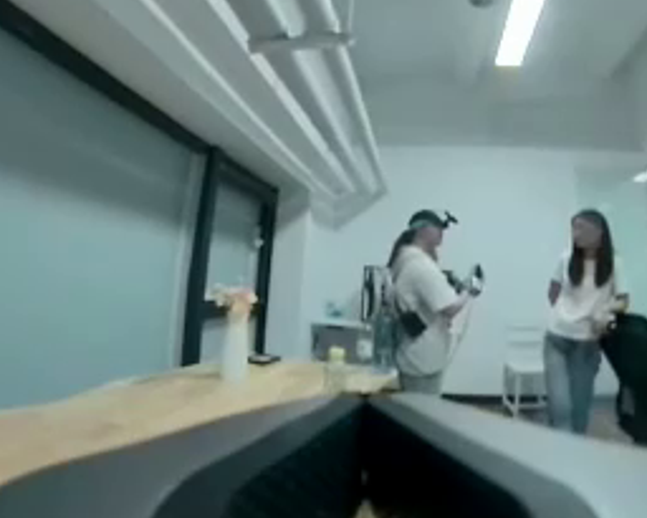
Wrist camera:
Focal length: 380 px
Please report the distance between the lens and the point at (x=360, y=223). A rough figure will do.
It's roughly 378 cm from the lens.
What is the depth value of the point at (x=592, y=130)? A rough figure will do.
The camera is 325 cm from the point at (x=592, y=130).
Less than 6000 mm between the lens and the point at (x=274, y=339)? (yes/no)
Yes.
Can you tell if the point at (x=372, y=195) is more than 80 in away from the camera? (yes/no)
Yes.
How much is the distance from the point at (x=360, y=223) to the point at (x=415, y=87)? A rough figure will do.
roughly 162 cm
